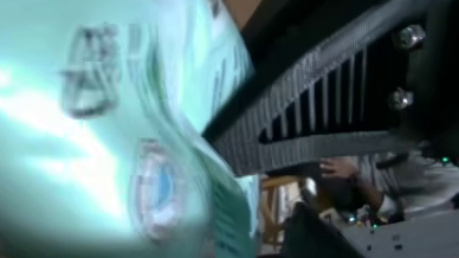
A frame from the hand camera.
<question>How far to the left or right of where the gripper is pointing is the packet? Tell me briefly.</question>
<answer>That's 21 millimetres left.</answer>
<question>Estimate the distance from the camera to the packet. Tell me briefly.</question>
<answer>The depth is 54 millimetres.</answer>
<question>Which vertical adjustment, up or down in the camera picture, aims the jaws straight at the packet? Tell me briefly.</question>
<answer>Shift up.</answer>
